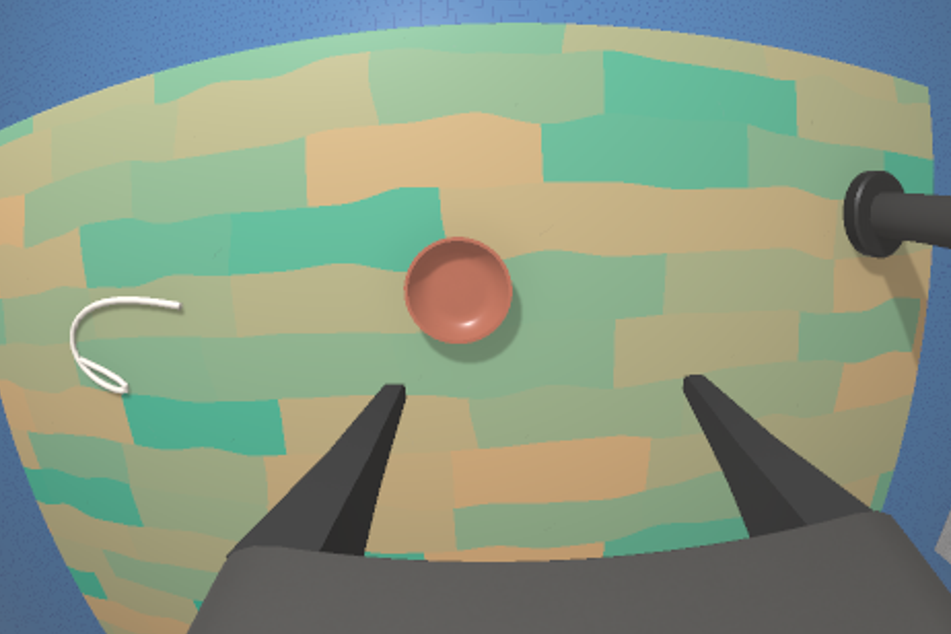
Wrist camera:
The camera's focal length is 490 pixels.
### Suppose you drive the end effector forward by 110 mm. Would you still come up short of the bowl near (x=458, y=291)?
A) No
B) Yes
B) Yes

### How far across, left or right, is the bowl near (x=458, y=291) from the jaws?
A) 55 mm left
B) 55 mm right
A) 55 mm left

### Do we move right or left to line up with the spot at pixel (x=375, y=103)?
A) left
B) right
A) left

